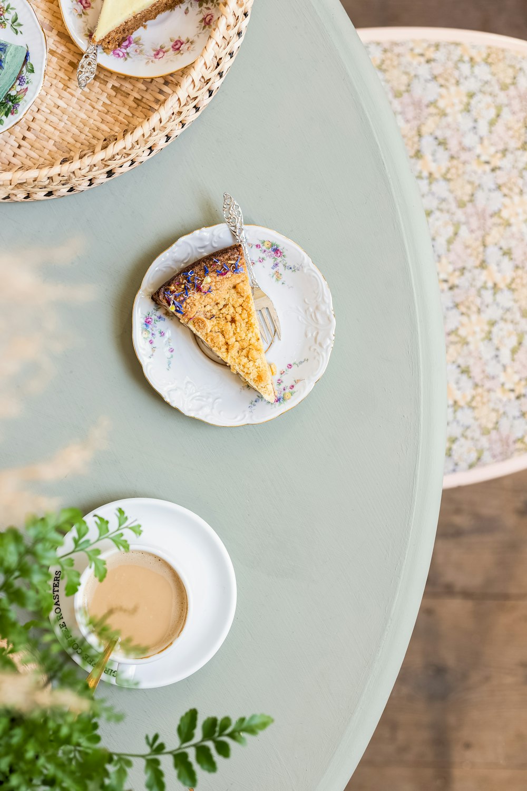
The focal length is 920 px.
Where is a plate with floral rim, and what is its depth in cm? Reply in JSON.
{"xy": [216, 379], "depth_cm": 83.5}
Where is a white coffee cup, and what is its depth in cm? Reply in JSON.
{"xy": [94, 640], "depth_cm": 76.0}
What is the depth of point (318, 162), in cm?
84.2
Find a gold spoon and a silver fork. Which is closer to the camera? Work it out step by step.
Gold spoon: pixel (101, 664), depth ≈ 69.0 cm
Silver fork: pixel (259, 293), depth ≈ 83.5 cm
Compare the depths: 69.0 < 83.5
Closer to the camera: gold spoon
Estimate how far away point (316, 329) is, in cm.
83.2
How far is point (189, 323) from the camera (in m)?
0.816
